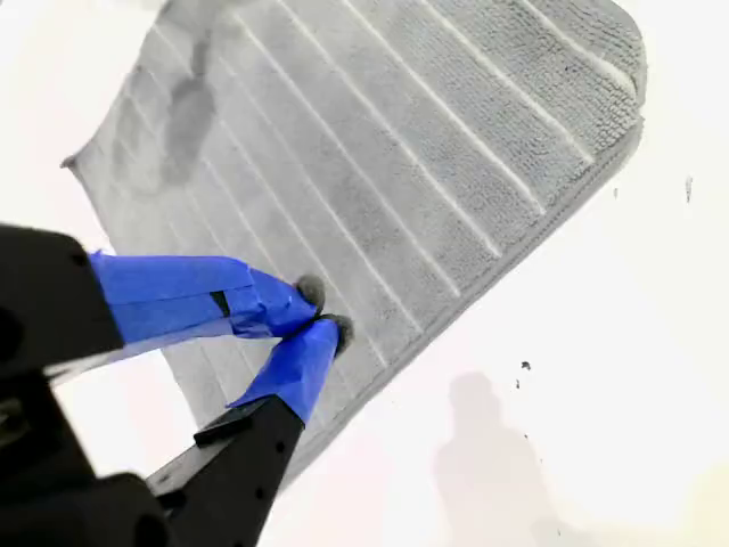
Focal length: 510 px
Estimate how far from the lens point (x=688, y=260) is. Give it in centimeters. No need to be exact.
Roughly 18 centimeters from the viewpoint.
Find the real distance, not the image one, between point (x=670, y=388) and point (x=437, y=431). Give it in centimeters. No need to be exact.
My estimate is 9 centimeters.
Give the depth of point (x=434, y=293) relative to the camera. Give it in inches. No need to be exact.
I'd estimate 9 inches.
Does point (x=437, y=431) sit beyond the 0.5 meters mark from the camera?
no
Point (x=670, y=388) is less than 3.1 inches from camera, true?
no
